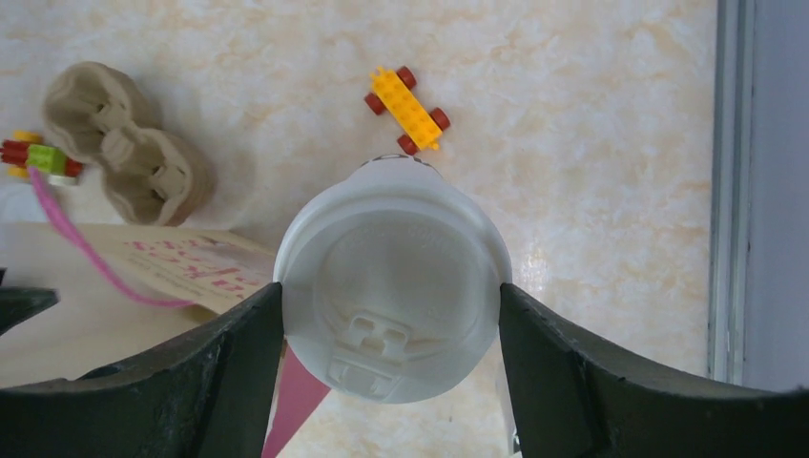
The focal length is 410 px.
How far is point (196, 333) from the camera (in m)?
0.096
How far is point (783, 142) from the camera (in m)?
0.431
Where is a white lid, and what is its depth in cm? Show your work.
Location: (394, 264)
Endpoints: (315, 376), (464, 196)
Size in pixels = √((464 - 315)² + (376 - 196)²) = 234 px
True size ≈ 8.1 cm
Distance = focal length × true size / size in pixels = 410 × 8.1 / 234 = 14.2 cm
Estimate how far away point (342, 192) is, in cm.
14.2
